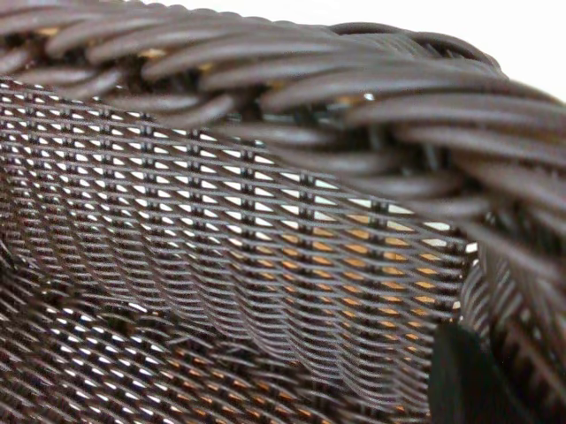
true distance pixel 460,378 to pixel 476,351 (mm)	12
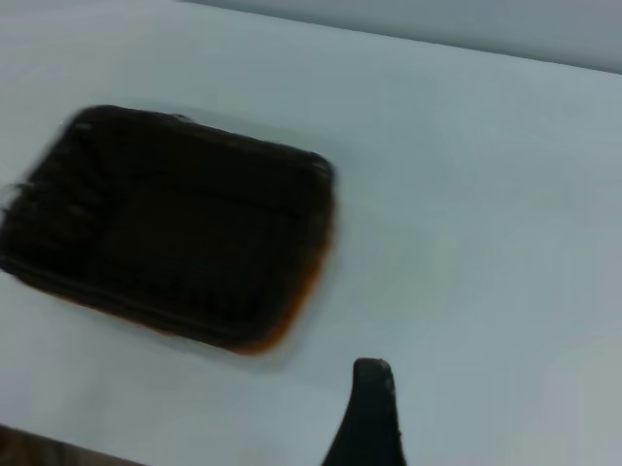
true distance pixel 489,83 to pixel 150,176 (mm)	420
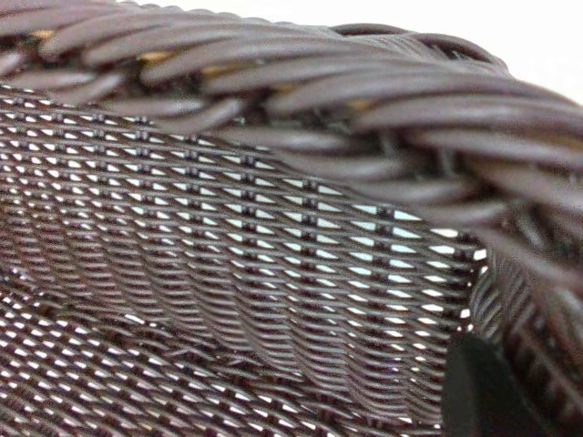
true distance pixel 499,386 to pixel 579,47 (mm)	185
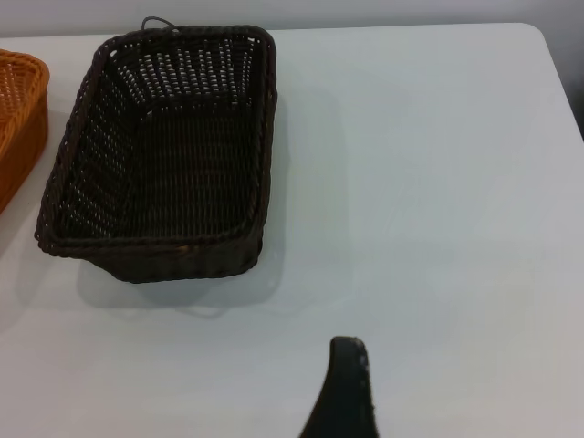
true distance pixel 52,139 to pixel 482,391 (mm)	537
